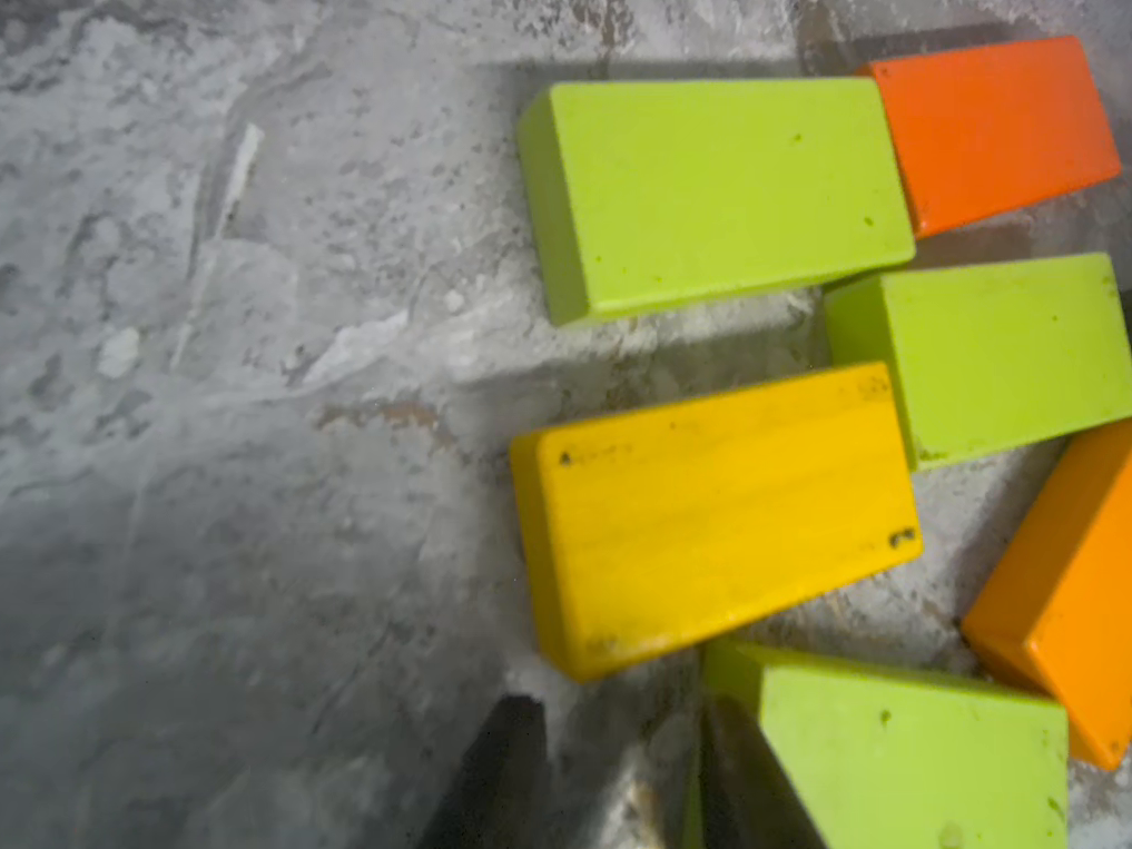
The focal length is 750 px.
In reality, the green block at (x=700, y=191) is 0.03 m wide.
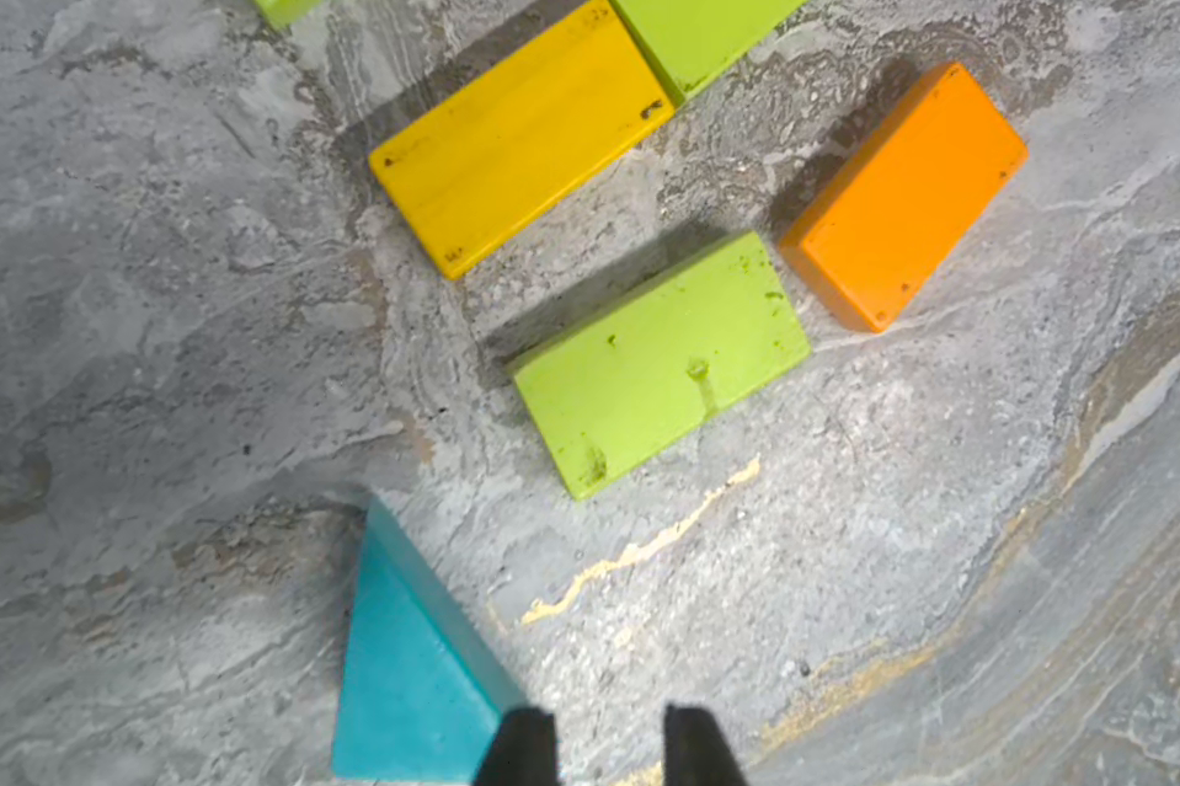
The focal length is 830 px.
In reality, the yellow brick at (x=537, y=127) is 0.03 m wide.
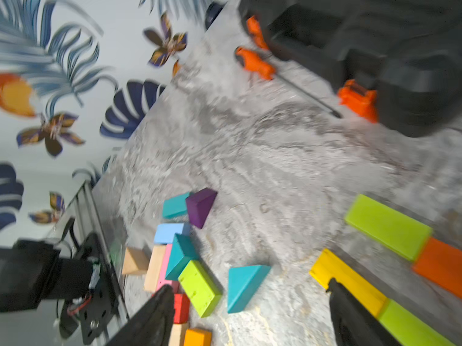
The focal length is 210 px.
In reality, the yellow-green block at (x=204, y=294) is 0.04 m wide.
